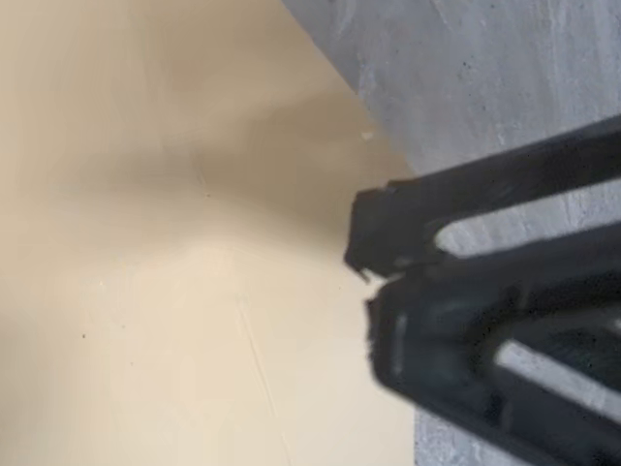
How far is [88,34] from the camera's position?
0.529 ft

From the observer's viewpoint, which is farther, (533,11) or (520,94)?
(533,11)

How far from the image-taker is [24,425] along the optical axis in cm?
12.9

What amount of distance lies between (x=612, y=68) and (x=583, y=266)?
417 millimetres

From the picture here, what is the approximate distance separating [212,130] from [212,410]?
0.074 metres

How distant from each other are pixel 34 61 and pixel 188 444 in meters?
0.097

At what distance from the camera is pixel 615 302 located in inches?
4.02

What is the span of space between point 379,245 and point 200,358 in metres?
0.054

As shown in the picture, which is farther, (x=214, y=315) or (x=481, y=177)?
(x=214, y=315)

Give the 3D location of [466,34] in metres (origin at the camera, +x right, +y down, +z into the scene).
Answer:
(0.063, -0.083, 0.338)

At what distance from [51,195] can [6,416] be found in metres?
0.048

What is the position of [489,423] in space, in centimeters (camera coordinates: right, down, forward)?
(2.3, 2.5, 10.9)

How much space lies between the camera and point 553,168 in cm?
14.9

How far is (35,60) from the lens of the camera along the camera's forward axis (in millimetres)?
146

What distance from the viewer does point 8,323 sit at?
5.10 inches

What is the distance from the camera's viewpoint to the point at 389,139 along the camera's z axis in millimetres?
270

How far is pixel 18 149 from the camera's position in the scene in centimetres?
13.8

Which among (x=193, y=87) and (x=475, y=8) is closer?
(x=193, y=87)

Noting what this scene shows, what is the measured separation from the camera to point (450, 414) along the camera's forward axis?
11.0 centimetres

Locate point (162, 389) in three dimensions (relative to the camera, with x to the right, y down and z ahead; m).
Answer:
(-0.036, 0.037, 0.162)

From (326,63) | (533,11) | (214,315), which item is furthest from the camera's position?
(533,11)

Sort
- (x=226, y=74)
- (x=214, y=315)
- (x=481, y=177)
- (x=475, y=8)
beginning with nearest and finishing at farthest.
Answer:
1. (x=481, y=177)
2. (x=214, y=315)
3. (x=226, y=74)
4. (x=475, y=8)
